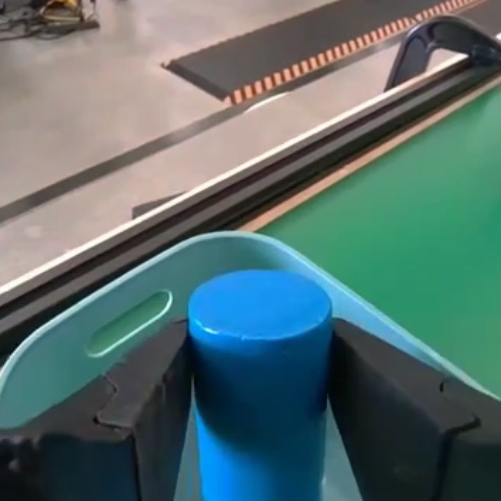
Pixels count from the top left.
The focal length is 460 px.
fingertips—the blue round-ended block at pixel (259,309) distance? [centimetres] A rough figure will do.
Answer: Around 2cm.
